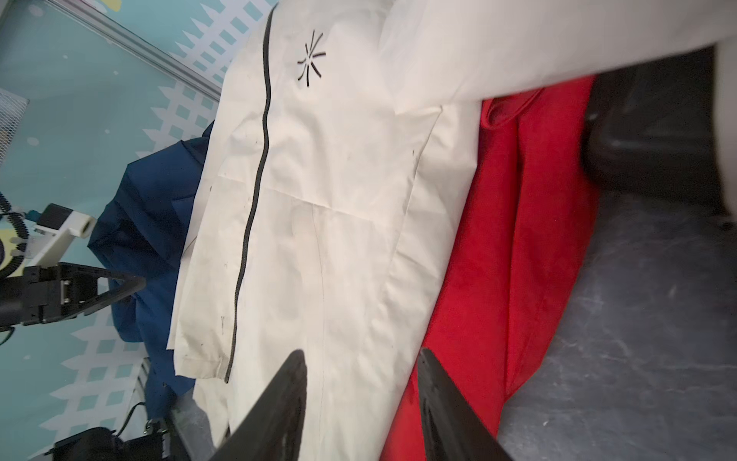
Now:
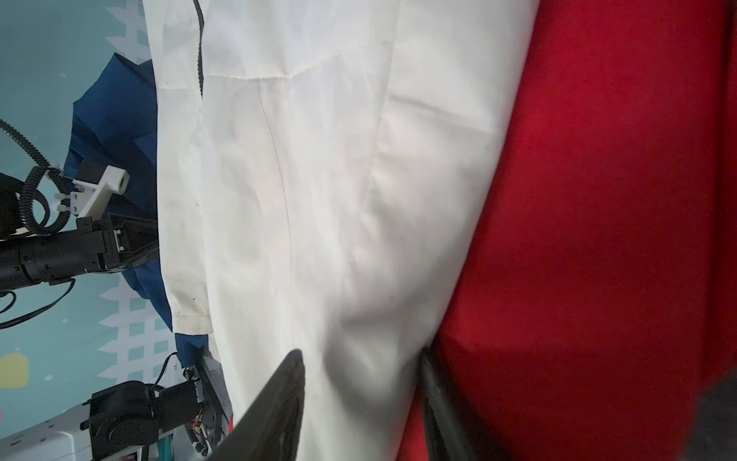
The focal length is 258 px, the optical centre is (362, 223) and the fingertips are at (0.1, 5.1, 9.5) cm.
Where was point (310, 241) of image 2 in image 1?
[341, 311]
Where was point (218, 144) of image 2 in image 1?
[277, 236]
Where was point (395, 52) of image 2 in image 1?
[401, 235]
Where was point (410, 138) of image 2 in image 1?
[404, 272]
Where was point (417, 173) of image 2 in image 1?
[407, 289]
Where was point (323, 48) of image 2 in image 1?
[362, 212]
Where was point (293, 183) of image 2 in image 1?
[329, 272]
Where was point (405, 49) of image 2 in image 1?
[405, 236]
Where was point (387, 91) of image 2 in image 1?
[396, 249]
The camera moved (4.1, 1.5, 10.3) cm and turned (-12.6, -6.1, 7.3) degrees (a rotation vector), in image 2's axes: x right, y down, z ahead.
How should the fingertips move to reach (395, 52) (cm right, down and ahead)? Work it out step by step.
In image 1: (401, 235)
Lens distortion: small, but non-square pixels can throw off triangulation
Depth ≈ 7.8 cm
Right of the camera ≈ 1.0 cm
Down from the camera ≈ -4.8 cm
From the fingertips = (right, down, depth) - fingertips = (1.0, -4.8, 7.8) - (0.1, 5.1, 9.5) = (0.9, -9.9, -1.7) cm
Would the fingertips close on that exact spot? no
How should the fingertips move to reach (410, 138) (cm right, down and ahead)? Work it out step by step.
In image 1: (404, 272)
Lens distortion: small, but non-square pixels can throw off triangulation
Depth ≈ 7.9 cm
Right of the camera ≈ 1.5 cm
Down from the camera ≈ -2.4 cm
From the fingertips = (right, down, depth) - fingertips = (1.5, -2.4, 7.9) - (0.1, 5.1, 9.5) = (1.4, -7.5, -1.6) cm
Would the fingertips close on that exact spot? no
